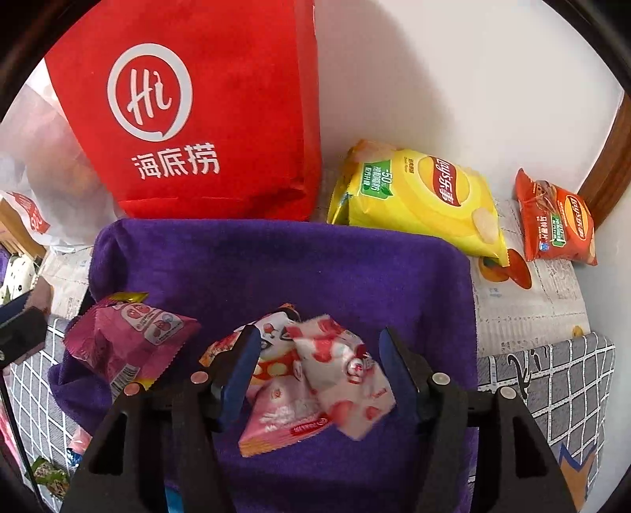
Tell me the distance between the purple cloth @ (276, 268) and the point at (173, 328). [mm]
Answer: Around 93 mm, point to point.
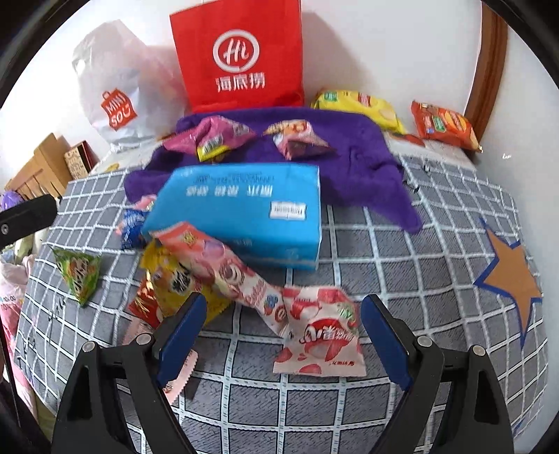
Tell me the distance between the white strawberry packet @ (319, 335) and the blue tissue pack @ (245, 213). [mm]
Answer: Around 105 mm, point to point.
